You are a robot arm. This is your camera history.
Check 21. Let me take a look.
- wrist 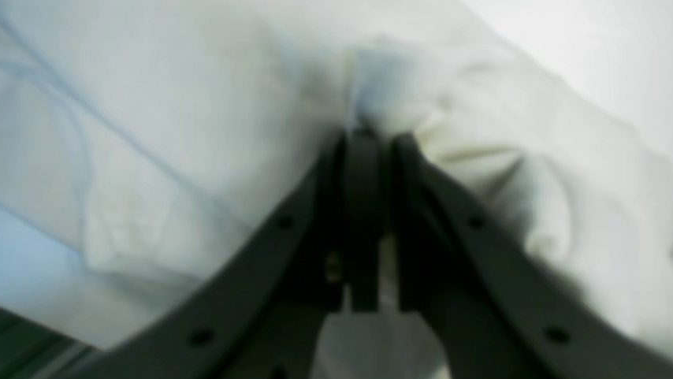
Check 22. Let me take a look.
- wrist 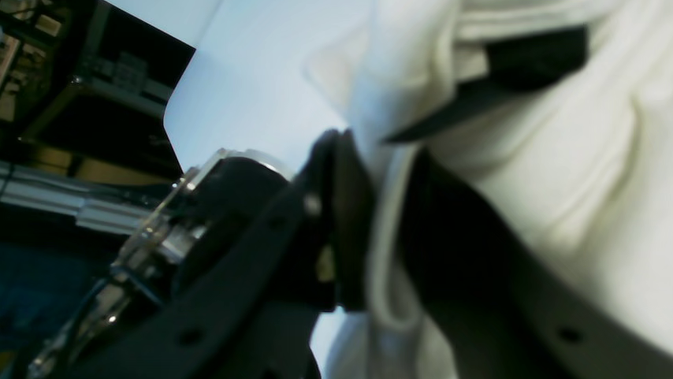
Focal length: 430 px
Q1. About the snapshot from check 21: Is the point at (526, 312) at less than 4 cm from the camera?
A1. no

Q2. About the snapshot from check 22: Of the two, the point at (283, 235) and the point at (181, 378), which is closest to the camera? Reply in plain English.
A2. Comparing the point at (283, 235) and the point at (181, 378), the smaller distance from the camera belongs to the point at (181, 378).

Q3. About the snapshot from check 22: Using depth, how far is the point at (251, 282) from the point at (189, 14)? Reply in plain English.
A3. The Euclidean distance from the point at (251, 282) to the point at (189, 14) measures 80.7 cm.

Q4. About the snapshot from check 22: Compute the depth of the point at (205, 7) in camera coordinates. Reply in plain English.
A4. Judging by eye, the point at (205, 7) is 77.3 cm from the camera.

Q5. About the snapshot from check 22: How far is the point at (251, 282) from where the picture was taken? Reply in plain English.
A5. Along the camera's viewing axis, the point at (251, 282) is 7.2 cm out.

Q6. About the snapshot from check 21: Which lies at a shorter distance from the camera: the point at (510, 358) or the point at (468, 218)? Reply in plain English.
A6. Of the point at (510, 358) and the point at (468, 218), nearest the camera position is the point at (510, 358).

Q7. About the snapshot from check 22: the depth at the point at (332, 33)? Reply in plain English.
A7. The point at (332, 33) sits 49.9 cm from the camera.

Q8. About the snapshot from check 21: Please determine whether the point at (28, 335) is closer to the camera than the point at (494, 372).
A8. no

